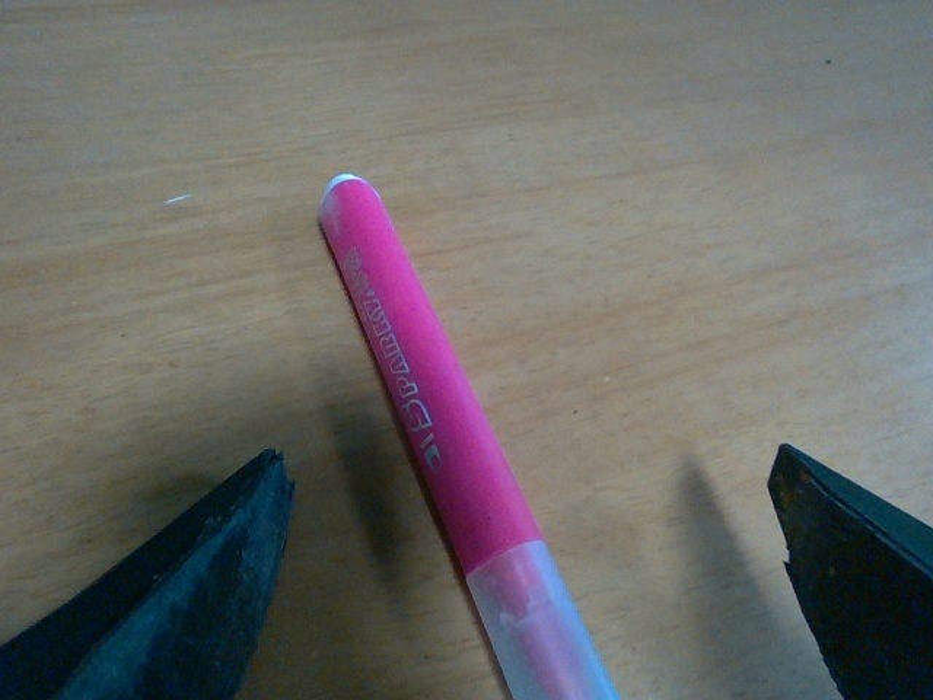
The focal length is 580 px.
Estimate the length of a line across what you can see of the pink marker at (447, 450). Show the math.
Real span ≈ 1.4 cm
Edges: (420, 464), (491, 430)
Span in the image = √((491 − 420)² + (464 − 430)²) = 79 px
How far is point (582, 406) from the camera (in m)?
0.12
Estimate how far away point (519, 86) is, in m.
0.20
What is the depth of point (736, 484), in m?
0.12
